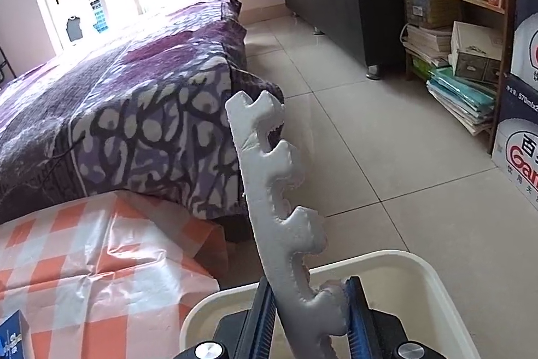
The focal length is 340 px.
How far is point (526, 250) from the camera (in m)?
0.558
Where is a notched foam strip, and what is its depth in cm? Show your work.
Position in the image: (280, 226)
Opposite edges: (260, 260), (326, 239)
Size in pixels = √((326 - 260)² + (260 - 239)²) = 69 px
Actual size ≈ 2.4 cm
Depth = focal length × actual size / size in pixels = 340 × 2.4 / 69 = 11.8 cm
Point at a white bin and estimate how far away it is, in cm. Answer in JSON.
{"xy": [417, 288], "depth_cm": 28.7}
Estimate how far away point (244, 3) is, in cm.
204.2
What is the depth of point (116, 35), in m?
1.041
